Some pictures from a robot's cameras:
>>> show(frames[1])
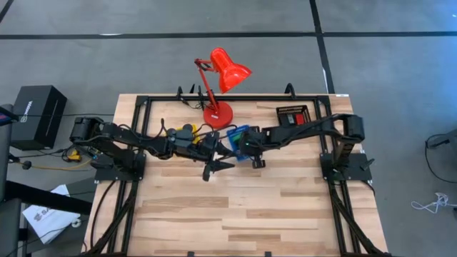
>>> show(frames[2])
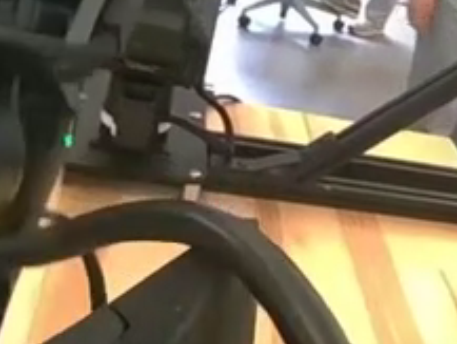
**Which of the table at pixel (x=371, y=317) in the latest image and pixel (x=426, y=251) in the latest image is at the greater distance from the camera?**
pixel (x=426, y=251) in the latest image

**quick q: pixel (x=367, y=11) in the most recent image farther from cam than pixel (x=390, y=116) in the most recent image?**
yep

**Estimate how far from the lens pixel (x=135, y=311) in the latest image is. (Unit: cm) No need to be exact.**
8 centimeters

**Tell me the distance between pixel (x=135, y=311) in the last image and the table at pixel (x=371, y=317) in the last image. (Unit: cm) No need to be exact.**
43 centimeters

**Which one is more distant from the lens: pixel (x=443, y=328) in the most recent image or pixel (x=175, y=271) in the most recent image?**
pixel (x=443, y=328) in the most recent image

